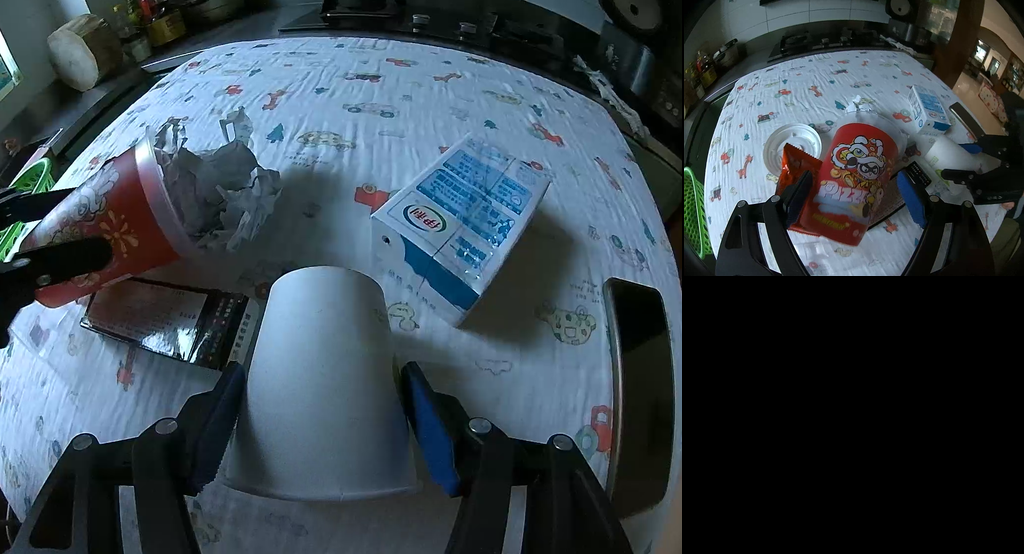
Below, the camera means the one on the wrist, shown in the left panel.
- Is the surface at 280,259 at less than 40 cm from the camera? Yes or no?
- yes
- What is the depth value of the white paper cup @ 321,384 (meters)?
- roughly 0.091 m
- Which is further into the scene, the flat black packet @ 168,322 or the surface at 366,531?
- the flat black packet @ 168,322
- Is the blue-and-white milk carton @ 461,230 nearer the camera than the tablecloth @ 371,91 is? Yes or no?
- yes
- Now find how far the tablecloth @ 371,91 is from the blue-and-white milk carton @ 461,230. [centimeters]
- roughly 23.7 cm
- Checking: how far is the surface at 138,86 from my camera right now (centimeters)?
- roughly 61.5 cm
